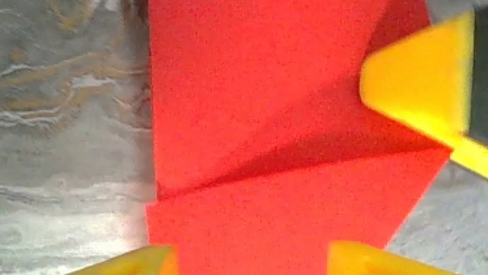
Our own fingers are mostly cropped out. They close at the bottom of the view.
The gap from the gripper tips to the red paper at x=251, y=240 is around 2.4 in.
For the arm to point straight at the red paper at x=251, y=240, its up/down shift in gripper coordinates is 1.5 in down.
